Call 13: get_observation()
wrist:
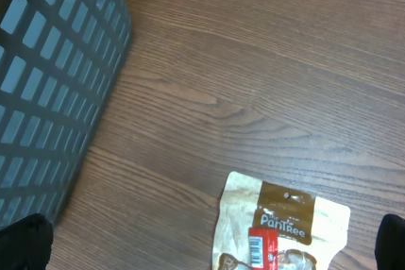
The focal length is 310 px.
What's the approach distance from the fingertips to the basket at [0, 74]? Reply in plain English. It's 119 mm.
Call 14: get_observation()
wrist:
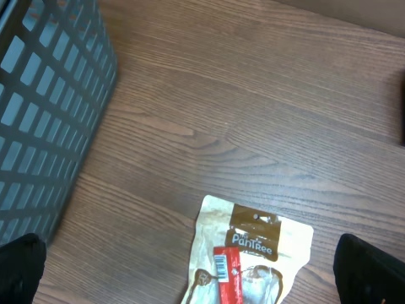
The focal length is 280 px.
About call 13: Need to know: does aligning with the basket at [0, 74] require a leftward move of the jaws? yes
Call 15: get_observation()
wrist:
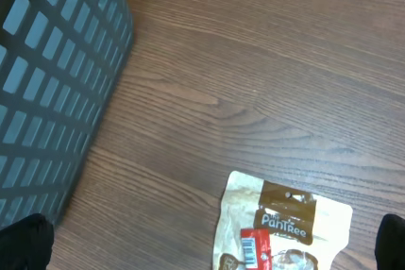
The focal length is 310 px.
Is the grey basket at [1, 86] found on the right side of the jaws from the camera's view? no
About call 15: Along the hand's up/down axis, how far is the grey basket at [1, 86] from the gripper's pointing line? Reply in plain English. I'd say 6 mm up.
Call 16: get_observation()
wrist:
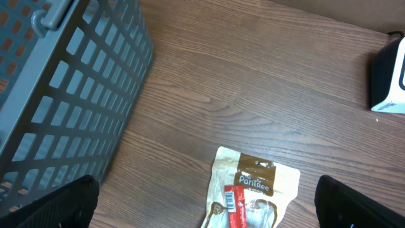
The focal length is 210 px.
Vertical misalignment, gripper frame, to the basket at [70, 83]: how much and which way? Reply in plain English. Just 8 mm up.
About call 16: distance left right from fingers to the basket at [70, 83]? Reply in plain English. Estimate: 138 mm left.
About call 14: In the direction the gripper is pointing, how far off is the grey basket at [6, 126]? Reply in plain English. 128 mm forward.
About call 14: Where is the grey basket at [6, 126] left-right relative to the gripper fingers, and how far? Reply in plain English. Roughly 139 mm left.
